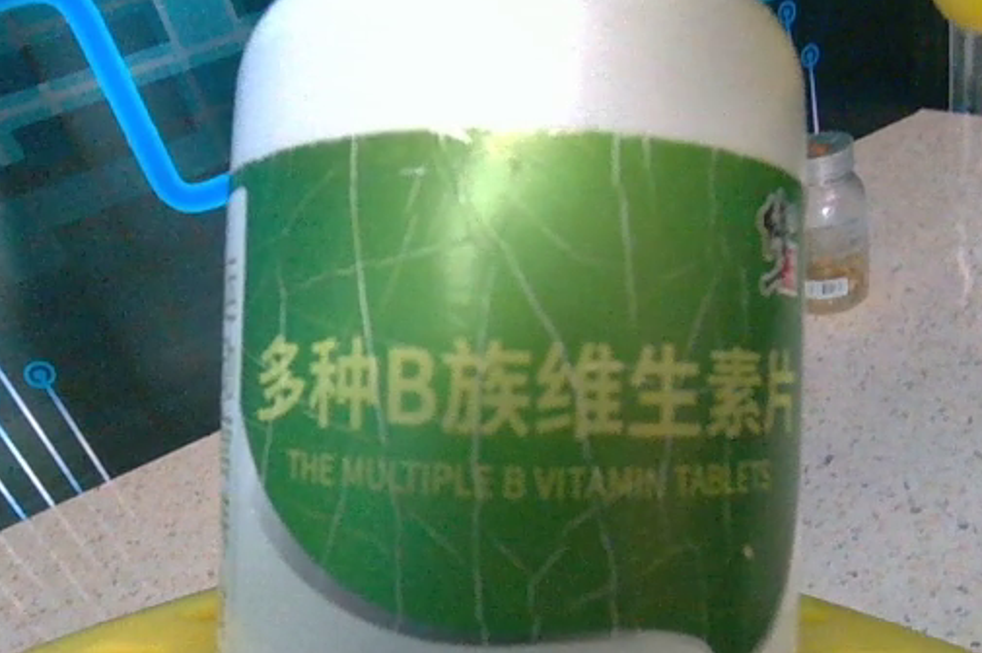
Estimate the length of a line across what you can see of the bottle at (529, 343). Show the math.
Physical span ≈ 4.2 cm
Edge pixels: (227, 338), (801, 348)
Span in the image = sqrt((801 - 227)^2 + (348 - 338)^2) = 574 px
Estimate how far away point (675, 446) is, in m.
0.048
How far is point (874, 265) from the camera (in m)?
0.471
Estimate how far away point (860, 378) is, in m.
0.384
